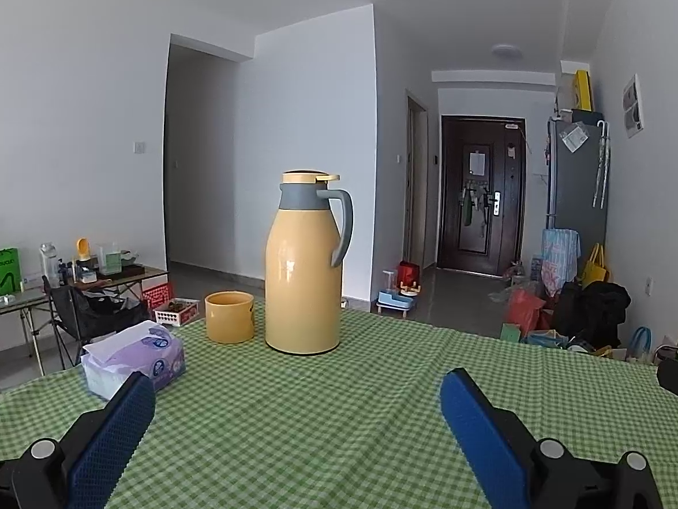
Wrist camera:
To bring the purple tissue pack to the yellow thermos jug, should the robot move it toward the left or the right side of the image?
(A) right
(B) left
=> A
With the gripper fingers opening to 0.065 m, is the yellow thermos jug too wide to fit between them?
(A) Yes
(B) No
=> A
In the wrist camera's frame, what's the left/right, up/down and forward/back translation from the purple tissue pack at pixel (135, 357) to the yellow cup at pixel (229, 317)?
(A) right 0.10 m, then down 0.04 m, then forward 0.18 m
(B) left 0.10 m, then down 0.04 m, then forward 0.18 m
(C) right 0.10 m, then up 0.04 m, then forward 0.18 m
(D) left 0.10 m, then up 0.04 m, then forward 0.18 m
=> C
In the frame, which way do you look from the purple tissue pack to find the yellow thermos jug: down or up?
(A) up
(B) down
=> A
